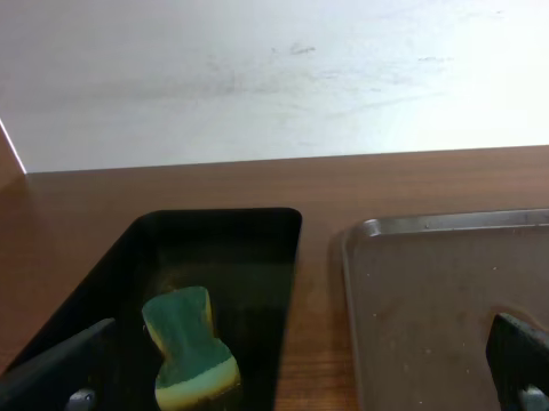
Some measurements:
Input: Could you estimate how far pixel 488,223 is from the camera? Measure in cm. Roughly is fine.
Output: 39 centimeters.
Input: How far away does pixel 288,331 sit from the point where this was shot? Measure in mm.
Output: 312 millimeters.
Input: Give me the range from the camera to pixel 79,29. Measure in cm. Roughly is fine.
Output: 58 centimeters.
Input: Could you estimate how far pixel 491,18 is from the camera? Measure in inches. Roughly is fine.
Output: 19 inches.
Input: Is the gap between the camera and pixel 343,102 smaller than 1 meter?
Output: Yes.
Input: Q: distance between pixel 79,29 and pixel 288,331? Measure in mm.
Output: 553 millimeters.
